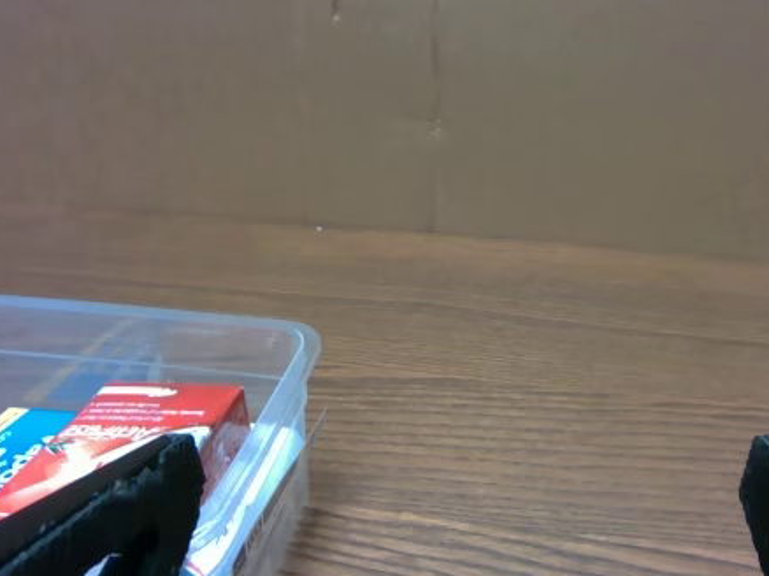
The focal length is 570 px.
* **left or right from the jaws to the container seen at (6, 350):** left
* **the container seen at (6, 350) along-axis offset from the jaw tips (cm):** 19
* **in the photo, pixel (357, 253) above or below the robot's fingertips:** above
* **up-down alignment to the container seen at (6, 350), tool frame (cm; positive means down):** 10
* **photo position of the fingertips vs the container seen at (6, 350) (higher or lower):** lower
